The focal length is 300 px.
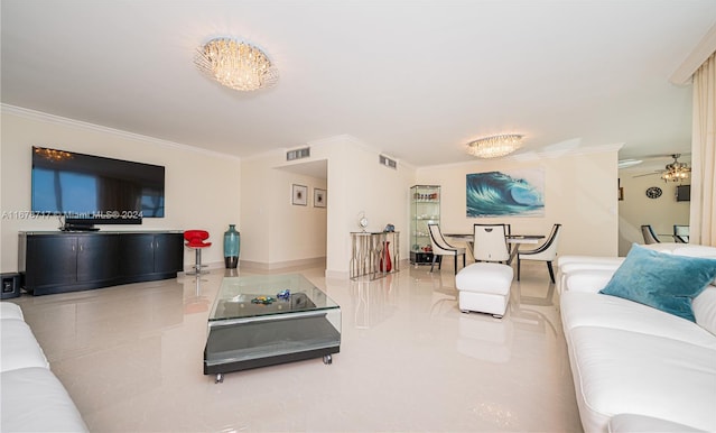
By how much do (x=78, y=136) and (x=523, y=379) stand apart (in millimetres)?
6074

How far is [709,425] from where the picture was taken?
0.76m

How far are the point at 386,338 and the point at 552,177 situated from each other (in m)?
5.53

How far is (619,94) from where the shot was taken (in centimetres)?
339

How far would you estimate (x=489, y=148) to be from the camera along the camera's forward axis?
16.1 ft

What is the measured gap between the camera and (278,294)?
2371 millimetres

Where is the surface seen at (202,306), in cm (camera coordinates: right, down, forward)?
(-168, 97, 319)

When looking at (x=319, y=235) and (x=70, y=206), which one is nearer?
(x=70, y=206)

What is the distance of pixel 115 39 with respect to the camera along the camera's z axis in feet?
7.91

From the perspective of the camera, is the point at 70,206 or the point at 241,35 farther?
the point at 70,206

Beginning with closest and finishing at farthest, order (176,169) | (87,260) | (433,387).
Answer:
(433,387) → (87,260) → (176,169)

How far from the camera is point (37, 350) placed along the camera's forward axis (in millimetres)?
1206

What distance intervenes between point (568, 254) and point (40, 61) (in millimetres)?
8171

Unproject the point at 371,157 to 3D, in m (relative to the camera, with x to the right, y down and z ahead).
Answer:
(0.25, -1.12, 5.63)

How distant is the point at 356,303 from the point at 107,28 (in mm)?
3301

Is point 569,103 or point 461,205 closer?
point 569,103

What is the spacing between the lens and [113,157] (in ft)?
15.3

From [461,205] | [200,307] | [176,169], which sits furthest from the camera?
[461,205]

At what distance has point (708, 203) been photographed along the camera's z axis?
251 cm

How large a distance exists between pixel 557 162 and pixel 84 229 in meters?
8.15

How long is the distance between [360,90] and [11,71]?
3466 mm

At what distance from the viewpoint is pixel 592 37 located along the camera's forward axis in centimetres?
234

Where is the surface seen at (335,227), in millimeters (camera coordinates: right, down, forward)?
(-383, 183, 5048)
